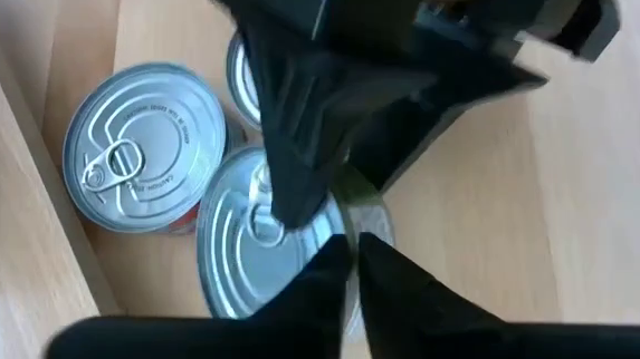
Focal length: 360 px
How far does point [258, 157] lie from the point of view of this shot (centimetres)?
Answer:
The depth is 12.5 centimetres.
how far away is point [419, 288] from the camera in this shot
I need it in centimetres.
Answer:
The camera is 7.3 centimetres from point [419, 288].
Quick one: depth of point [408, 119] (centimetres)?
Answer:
Maybe 12.5 centimetres.
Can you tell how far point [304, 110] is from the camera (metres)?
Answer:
The depth is 0.090 metres.
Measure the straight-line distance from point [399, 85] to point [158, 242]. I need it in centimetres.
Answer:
Looks like 15.7 centimetres.
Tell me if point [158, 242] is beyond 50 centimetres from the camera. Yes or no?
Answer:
no
